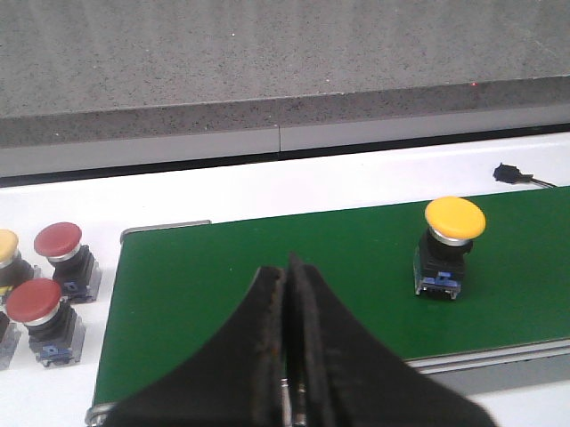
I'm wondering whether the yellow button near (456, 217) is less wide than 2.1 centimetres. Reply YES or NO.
NO
